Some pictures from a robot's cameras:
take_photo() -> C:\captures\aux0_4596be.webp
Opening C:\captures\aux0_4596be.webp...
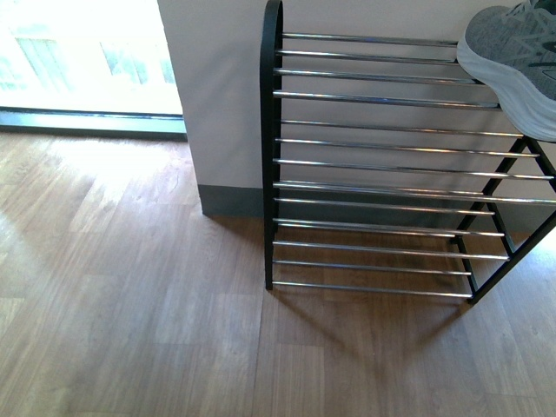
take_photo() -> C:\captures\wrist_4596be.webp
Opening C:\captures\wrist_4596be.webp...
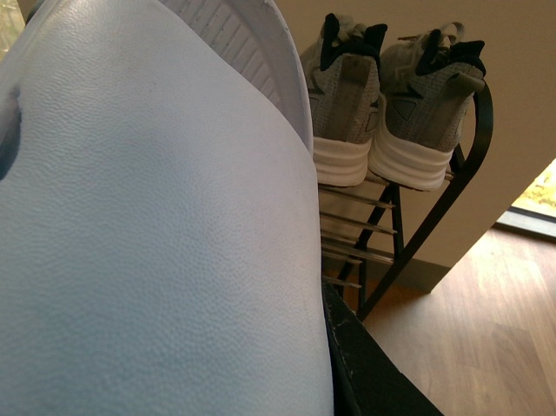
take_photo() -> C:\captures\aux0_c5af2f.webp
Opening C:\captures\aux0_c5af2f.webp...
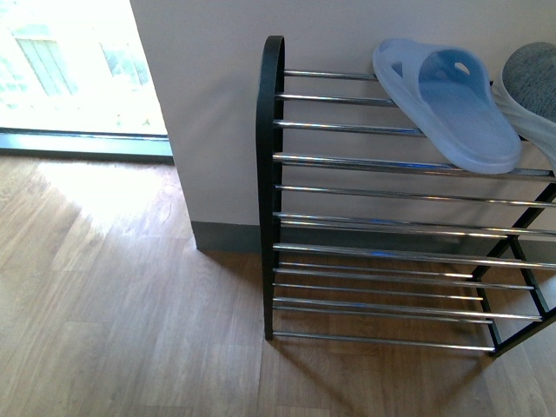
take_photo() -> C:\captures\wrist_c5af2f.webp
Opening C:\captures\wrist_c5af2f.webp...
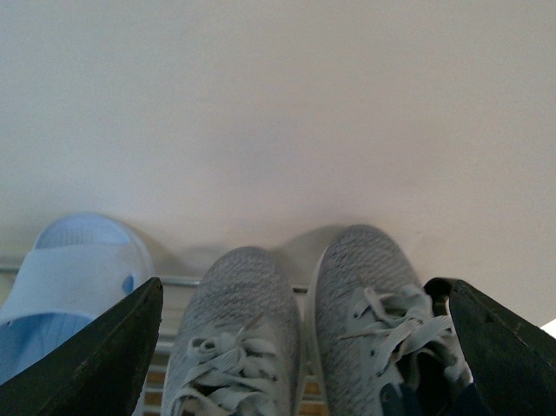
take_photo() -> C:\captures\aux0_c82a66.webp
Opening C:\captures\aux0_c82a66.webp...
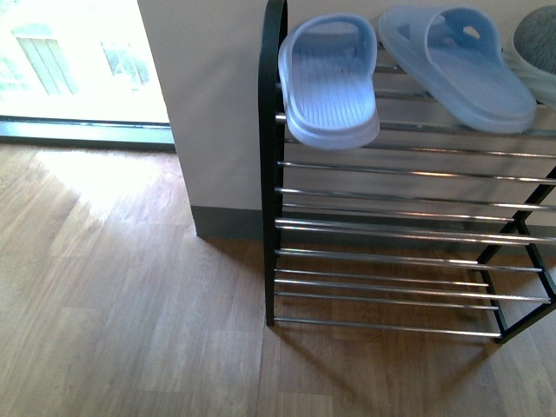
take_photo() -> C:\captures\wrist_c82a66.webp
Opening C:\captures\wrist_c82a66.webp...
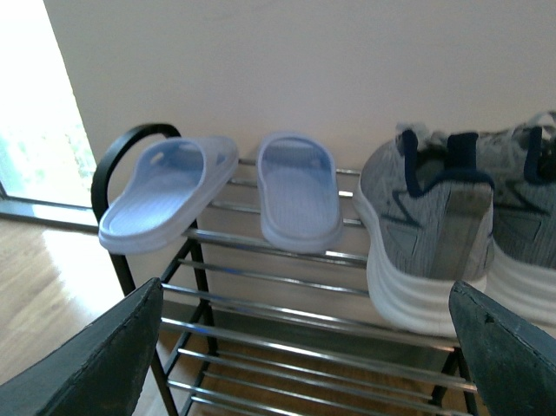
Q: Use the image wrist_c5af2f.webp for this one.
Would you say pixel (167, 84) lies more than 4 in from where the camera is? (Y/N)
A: Y
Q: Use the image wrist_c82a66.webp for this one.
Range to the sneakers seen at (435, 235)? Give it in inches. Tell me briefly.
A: Close to 8.7 in.
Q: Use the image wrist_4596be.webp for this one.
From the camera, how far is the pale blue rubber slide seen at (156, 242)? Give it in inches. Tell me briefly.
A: 2.3 in from the camera.
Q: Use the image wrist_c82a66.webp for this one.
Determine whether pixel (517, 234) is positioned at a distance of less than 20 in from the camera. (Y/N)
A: Y
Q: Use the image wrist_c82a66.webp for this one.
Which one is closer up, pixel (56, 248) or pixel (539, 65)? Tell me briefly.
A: Pixel (539, 65), by the look of it.
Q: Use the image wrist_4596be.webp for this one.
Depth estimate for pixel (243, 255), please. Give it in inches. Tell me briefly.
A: Pixel (243, 255) sits about 2.5 in away.
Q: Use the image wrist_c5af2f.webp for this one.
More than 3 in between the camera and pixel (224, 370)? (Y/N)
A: Y
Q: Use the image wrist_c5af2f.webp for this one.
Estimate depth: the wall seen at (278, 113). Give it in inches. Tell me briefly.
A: 8.8 in from the camera.
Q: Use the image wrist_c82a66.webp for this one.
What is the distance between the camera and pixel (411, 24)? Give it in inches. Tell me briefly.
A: 15.3 in, roughly.
